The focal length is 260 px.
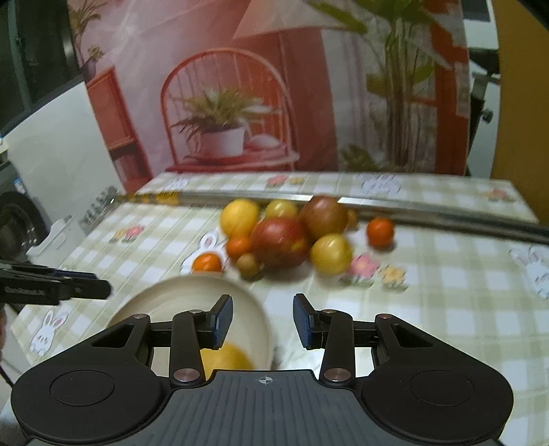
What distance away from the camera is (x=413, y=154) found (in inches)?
25.06

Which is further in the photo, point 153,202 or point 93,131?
point 93,131

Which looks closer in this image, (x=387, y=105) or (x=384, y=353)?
(x=384, y=353)

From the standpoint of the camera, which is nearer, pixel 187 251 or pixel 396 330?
pixel 396 330

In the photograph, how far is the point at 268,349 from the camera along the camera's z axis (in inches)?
8.94

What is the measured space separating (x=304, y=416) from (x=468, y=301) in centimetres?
29.8

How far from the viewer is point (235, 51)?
1.928 feet

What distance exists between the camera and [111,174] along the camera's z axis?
1207 mm

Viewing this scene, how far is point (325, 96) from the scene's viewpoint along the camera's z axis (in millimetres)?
624

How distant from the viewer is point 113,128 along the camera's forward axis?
84.6cm

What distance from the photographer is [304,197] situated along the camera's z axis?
1.376 ft

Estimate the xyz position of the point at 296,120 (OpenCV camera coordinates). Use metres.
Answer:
(0.095, -0.353, 0.697)

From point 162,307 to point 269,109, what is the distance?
2.045ft

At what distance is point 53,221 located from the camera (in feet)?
4.30

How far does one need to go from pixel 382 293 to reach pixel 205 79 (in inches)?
29.57

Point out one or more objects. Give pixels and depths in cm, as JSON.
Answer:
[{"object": "round yellow fruit", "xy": [331, 253], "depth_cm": 29.4}, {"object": "large oval lemon", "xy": [240, 217], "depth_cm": 38.2}, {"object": "small dull brown fruit", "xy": [248, 263], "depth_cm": 32.9}, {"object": "checked tablecloth", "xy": [463, 308], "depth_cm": 22.3}, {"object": "shiny metal rail", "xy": [429, 209], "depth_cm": 32.9}]

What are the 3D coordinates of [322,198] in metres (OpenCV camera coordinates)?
(0.078, -0.056, 0.335)

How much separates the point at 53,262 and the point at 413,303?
149.2cm
